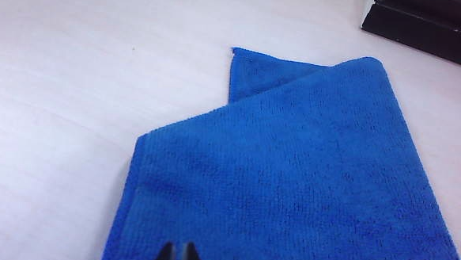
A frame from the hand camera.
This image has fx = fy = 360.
How much farther forward along the gripper's pointing direction is the rag near <296, 186> than the fingertips? (Unit: millimetres) A rough figure will do.
78mm
Estimate how far the rag near <296, 186> sits to the left or right of the gripper tips. (Unit: millimetres) A rough figure will do.
right 51mm
